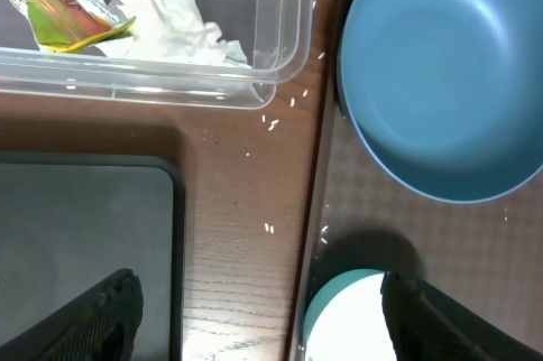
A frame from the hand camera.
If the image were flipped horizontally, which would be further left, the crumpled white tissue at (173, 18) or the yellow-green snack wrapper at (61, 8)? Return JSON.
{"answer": "the crumpled white tissue"}

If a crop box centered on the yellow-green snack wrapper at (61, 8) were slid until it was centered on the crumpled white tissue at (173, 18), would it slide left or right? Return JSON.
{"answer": "right"}

